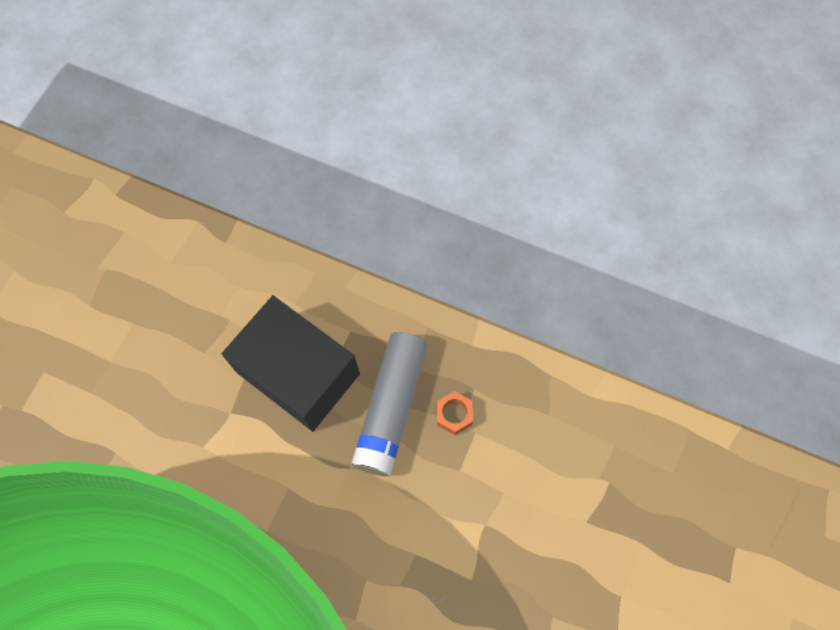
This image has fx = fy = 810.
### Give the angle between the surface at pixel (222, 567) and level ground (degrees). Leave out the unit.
54

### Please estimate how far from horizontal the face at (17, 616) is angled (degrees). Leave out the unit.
33

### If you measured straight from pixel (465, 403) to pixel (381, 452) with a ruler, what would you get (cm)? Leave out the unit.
3.6

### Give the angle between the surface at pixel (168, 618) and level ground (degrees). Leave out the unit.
33

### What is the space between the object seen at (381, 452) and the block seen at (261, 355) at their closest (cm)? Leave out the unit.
0.8

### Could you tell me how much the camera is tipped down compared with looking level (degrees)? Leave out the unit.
70

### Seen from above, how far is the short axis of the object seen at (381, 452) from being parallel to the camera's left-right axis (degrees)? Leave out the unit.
17

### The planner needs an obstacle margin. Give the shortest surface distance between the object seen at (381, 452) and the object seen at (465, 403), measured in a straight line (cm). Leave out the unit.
0.9

